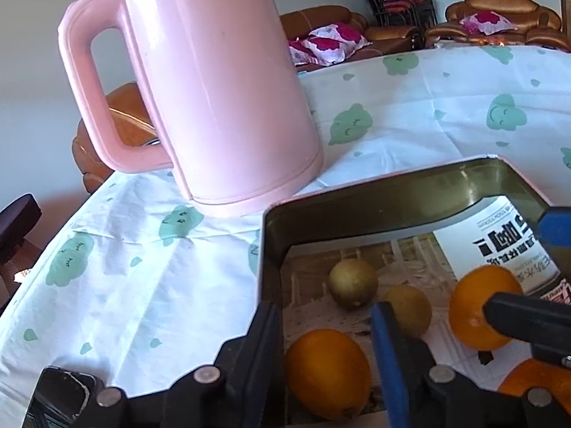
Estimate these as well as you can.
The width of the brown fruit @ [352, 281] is 2.5 cm.
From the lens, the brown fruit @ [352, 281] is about 16.3 cm away.
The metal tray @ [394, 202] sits 19.7 cm from the camera.
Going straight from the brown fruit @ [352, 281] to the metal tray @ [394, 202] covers 6.1 cm.
